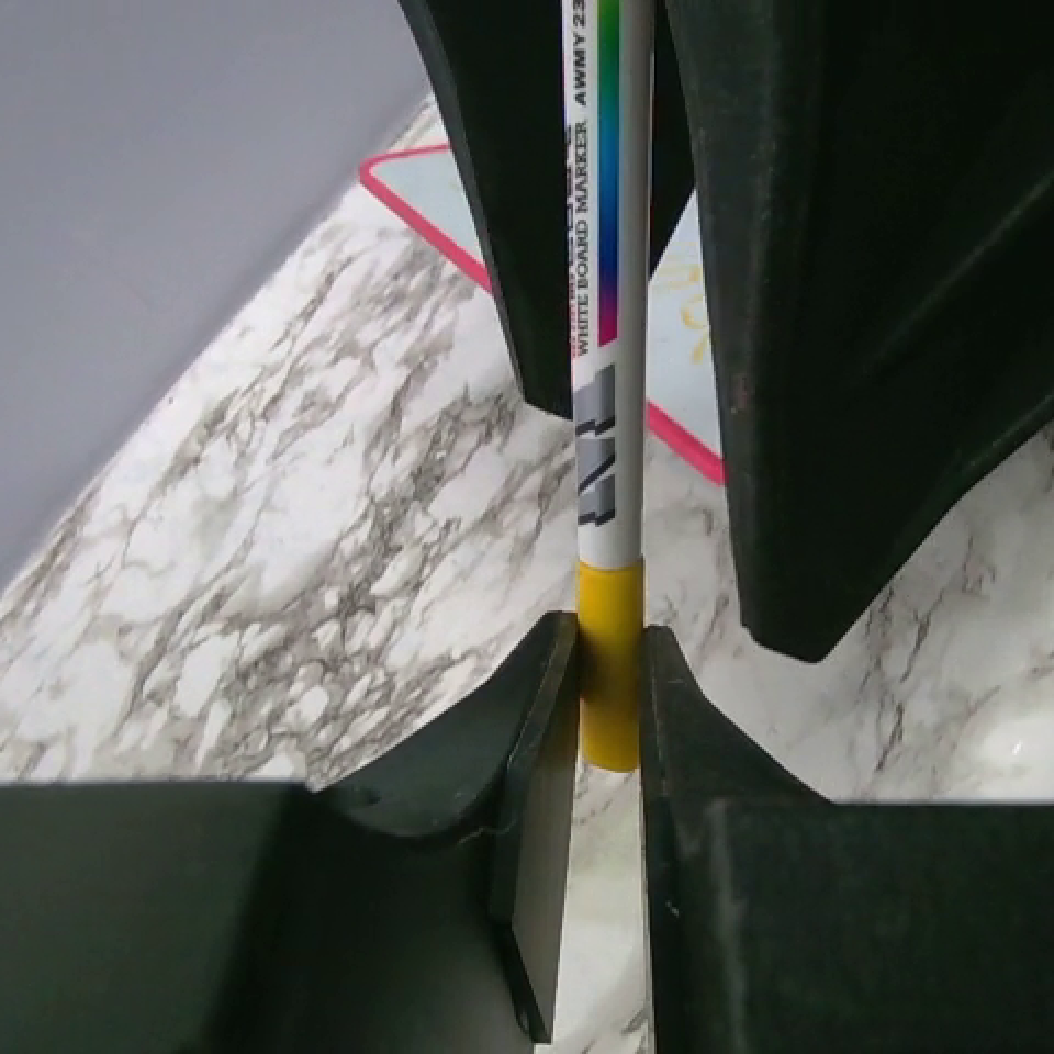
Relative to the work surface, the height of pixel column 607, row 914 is 0in.
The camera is 15in above the work surface.
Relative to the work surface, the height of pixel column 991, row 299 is 12in.
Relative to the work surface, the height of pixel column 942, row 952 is 13in.
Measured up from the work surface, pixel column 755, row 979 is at 13in.
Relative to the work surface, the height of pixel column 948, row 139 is 13in.
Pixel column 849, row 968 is 13in above the work surface.
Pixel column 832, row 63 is 13in above the work surface.
